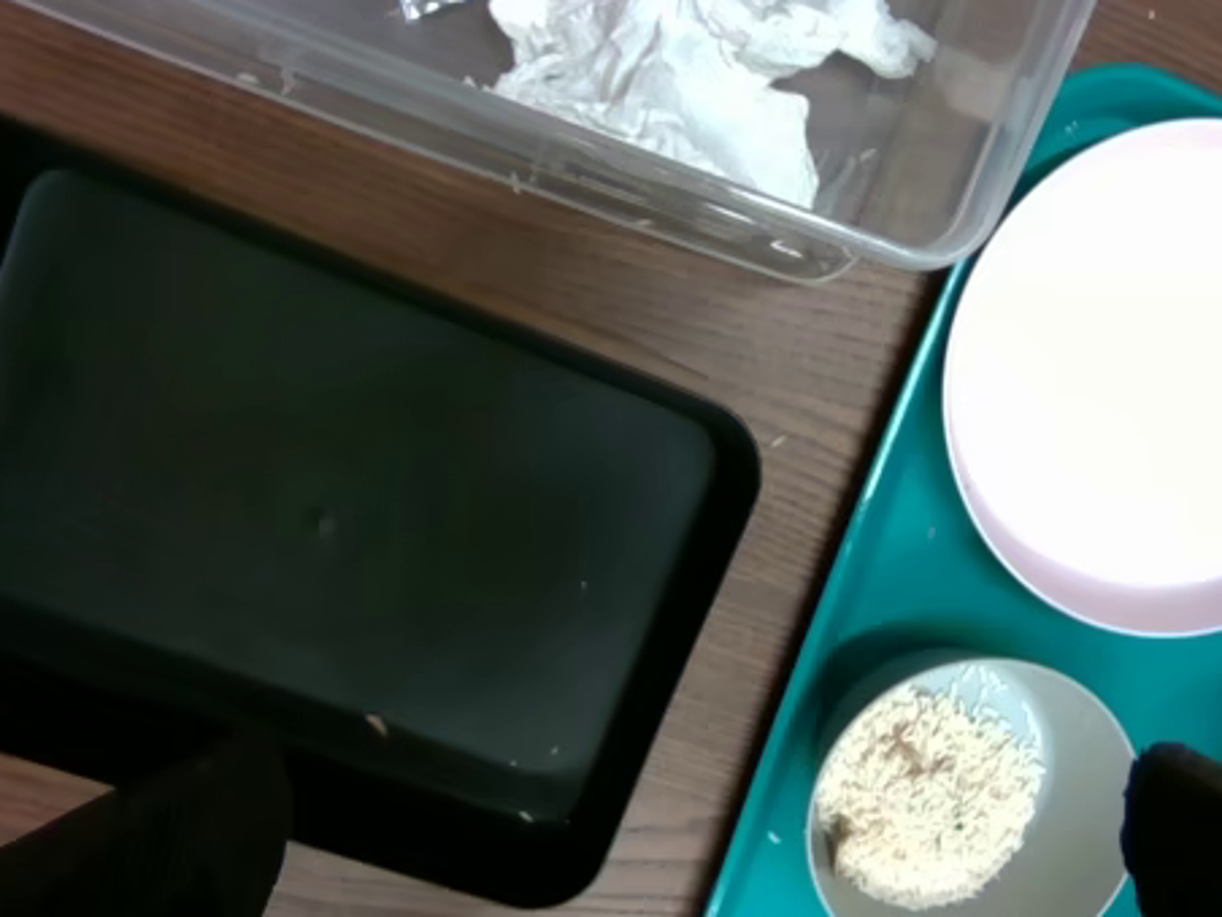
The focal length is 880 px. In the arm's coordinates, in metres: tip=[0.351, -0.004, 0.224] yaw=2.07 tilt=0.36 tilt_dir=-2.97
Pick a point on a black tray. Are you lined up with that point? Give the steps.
Black tray: pixel (260, 501)
Spot straight below the gripper: (634, 482)
Offset right in the image ≈ -0.132 m
Offset up in the image ≈ -0.006 m
Image right, in the arm's axes = (cos(yaw), sin(yaw)) = (cos(2.07), sin(2.07)) = (-0.479, 0.878)
Image up, in the arm's axes = (-sin(yaw), cos(yaw)) = (-0.878, -0.479)
Move = offset right * image right + offset up * image up = -0.132 * (-0.479, 0.878) + (-0.006) * (-0.878, -0.479) = (0.068, -0.113) m
Goal = tip + move = (0.351, -0.004) + (0.068, -0.113) = (0.419, -0.117) m
Distance to move = sqrt(0.068^2 + (-0.113)^2) = 0.132 m
Lined up (within 0.02 m)? 0.132 >= 0.02, so no
